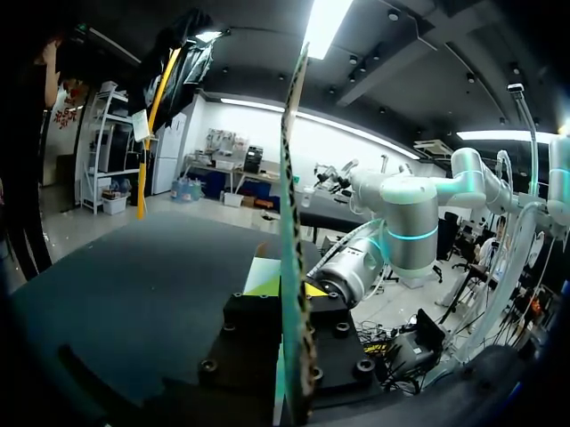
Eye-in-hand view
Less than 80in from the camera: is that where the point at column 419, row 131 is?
No
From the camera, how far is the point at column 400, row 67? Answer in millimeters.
1725mm
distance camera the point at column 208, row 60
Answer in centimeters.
82.9cm
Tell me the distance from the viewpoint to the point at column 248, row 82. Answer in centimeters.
395.2cm
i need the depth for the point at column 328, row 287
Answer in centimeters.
25.9cm
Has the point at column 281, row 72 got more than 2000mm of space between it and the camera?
Yes
